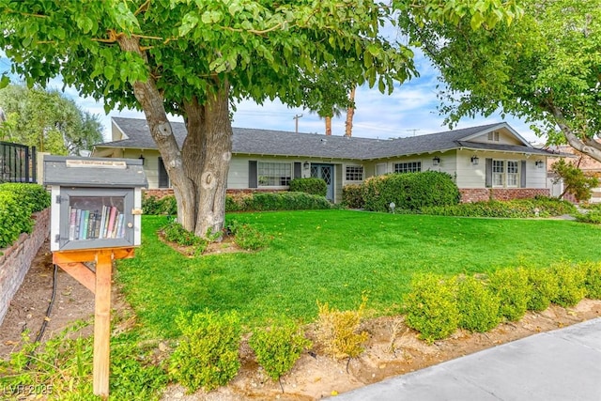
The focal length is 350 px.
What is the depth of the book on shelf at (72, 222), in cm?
216.8
